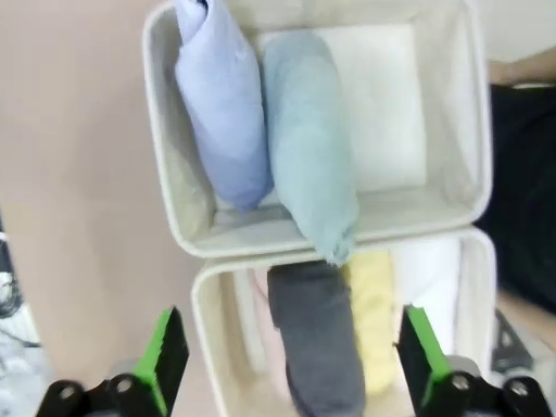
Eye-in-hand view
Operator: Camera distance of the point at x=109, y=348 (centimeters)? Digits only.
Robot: 51.0
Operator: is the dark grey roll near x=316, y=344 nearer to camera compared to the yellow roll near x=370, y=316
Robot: yes
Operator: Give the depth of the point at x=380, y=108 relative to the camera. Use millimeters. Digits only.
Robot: 429
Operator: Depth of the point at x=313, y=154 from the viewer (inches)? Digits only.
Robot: 12.0
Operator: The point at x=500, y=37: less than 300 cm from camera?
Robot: yes
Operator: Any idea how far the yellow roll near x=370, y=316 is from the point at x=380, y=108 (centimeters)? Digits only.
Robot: 23.3
